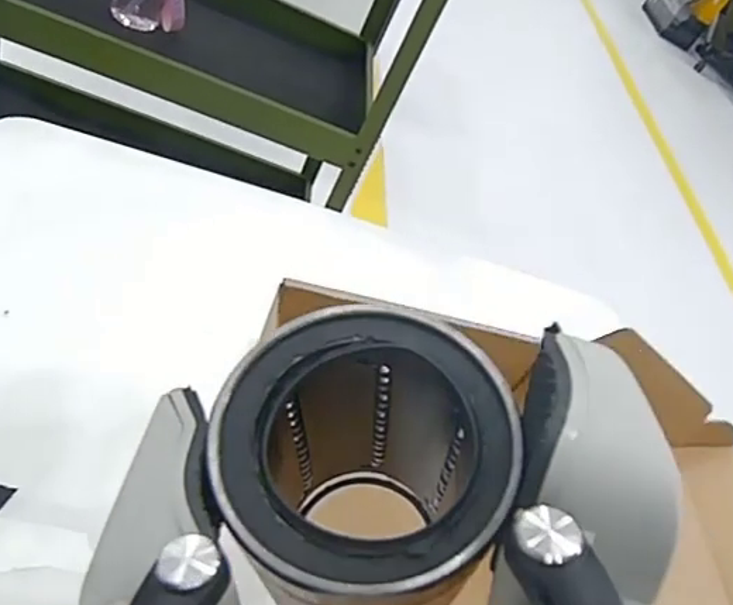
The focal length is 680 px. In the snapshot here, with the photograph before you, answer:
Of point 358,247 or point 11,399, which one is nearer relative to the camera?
point 11,399

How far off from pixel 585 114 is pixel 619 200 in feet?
1.589

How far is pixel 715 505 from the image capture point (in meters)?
0.546

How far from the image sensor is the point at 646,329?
171.6cm

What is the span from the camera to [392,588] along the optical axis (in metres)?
0.093

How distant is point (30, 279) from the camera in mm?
460

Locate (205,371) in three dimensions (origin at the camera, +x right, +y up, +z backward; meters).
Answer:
(-0.112, -0.048, -0.458)

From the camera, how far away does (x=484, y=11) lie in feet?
9.050

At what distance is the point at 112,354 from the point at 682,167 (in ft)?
8.297

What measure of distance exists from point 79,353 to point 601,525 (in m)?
0.406

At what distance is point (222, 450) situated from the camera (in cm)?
10.6

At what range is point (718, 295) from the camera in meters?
1.977

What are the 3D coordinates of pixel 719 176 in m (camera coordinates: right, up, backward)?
(1.359, 0.487, -2.601)

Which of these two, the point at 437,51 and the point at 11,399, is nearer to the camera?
the point at 11,399

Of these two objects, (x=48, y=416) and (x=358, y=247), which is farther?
(x=358, y=247)

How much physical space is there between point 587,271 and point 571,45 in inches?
59.57

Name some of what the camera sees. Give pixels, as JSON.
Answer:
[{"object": "bearing sleeve", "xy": [367, 461]}]

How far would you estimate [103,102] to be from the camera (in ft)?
4.248
